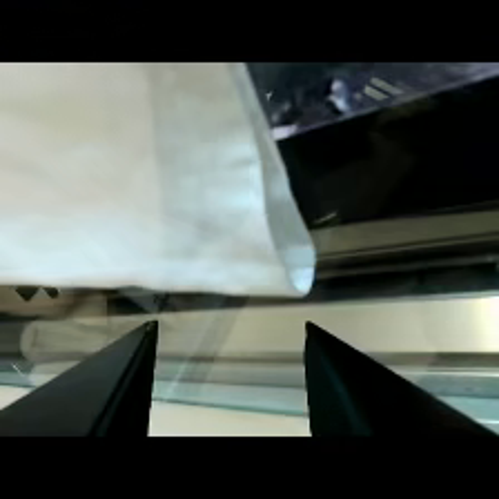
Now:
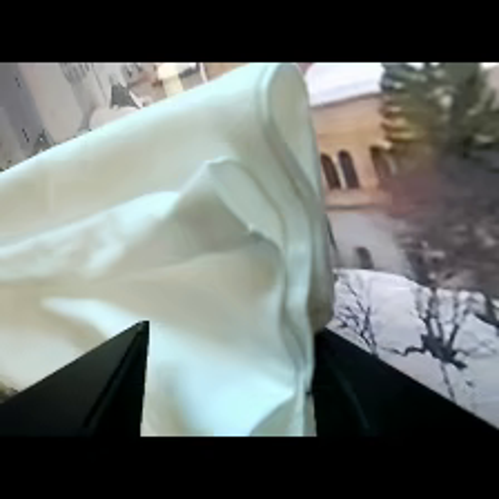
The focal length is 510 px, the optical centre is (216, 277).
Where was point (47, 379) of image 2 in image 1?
on the gripper
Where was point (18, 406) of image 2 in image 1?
on the gripper
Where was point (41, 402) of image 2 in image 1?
on the gripper
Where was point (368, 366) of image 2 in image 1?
on the gripper
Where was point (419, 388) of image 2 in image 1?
on the gripper
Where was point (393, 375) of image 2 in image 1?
on the gripper
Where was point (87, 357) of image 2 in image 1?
on the gripper
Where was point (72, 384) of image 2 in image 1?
on the gripper
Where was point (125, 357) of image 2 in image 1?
on the gripper
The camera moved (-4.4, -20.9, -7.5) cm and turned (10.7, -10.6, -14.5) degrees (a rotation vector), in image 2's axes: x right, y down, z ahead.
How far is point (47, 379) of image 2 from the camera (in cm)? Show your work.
Match in image 1: it moves with the camera, so can't triangulate
Depth ≈ 12.1 cm
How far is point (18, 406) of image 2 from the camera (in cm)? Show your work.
Match in image 1: it moves with the camera, so can't triangulate
Depth ≈ 10.8 cm
